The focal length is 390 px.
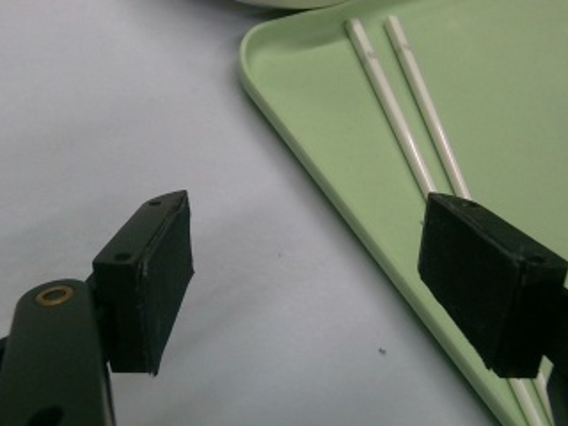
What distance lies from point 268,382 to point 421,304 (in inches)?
2.81

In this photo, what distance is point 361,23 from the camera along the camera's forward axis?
24.8 cm

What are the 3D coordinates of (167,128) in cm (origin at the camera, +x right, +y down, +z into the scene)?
(-5.4, -3.9, 17.6)

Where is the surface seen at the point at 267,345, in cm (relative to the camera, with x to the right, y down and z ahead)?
(-0.7, 5.1, 14.8)

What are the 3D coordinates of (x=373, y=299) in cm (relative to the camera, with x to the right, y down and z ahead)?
(3.9, 3.8, 17.0)

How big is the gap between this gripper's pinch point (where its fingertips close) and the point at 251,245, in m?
0.056

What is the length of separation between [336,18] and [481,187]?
13.1cm

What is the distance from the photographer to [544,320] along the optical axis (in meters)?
0.074

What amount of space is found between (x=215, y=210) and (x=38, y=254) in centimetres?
6.9

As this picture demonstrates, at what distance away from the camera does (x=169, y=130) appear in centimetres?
17.6

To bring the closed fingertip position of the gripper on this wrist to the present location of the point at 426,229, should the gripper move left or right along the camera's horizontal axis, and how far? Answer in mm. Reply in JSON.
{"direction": "right", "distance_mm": 32}

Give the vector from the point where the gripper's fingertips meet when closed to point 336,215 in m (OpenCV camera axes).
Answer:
(0.019, -0.001, 0.071)

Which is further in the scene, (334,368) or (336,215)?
(336,215)

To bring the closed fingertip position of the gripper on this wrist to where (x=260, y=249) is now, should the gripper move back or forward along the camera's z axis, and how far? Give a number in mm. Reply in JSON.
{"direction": "forward", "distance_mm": 52}

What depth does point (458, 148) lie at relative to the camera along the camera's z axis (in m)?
0.227

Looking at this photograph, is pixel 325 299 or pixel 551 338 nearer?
pixel 551 338

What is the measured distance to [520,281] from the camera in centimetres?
7.2

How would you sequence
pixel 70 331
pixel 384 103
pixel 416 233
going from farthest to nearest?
1. pixel 384 103
2. pixel 416 233
3. pixel 70 331

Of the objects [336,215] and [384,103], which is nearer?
[336,215]

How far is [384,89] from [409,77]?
3.0 cm

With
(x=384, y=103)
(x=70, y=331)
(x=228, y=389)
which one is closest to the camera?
(x=70, y=331)

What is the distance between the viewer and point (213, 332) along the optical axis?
14.4cm

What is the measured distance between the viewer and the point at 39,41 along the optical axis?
0.575 feet

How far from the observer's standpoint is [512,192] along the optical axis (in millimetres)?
225

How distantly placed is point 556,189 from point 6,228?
28.8cm

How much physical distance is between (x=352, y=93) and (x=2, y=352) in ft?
0.661

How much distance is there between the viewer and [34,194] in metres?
0.145
